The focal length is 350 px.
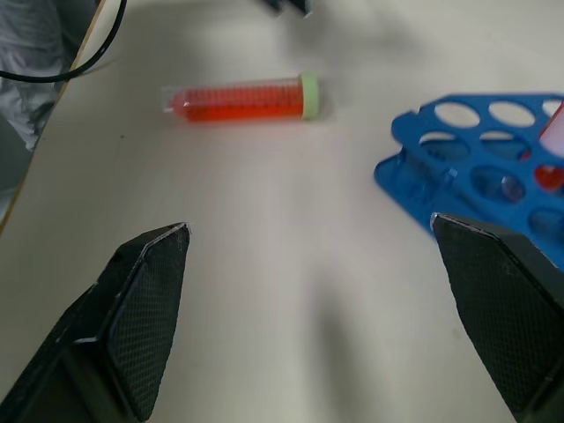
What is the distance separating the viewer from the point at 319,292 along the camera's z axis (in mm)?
178

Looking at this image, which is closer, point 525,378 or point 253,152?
point 525,378

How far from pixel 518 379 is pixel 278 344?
111 mm

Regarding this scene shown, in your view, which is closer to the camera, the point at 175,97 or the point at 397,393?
the point at 397,393

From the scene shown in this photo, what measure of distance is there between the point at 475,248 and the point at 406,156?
127 mm

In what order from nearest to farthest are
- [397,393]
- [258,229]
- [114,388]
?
1. [114,388]
2. [397,393]
3. [258,229]

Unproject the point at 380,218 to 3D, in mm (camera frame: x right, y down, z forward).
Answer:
(63, 6, 211)

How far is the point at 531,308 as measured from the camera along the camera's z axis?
2.46 inches

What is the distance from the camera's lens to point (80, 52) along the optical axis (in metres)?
0.323

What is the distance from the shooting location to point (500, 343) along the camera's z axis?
0.070 metres

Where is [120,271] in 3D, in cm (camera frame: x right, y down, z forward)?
(-3.0, 1.2, 6.7)

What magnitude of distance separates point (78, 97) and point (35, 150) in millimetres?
62

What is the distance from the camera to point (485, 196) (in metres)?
0.178

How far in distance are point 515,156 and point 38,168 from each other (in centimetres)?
29.8

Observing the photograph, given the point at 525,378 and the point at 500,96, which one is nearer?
the point at 525,378

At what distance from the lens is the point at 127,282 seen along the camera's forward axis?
0.064 meters

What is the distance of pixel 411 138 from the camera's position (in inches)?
7.17

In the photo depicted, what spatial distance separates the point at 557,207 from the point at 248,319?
0.156m

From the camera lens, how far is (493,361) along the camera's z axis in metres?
0.073

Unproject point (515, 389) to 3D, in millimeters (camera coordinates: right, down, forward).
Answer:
(46, 35, 66)

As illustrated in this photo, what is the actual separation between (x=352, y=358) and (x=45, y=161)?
0.232 metres

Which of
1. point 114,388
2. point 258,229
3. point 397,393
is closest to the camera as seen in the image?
point 114,388

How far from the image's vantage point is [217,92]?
0.246 metres
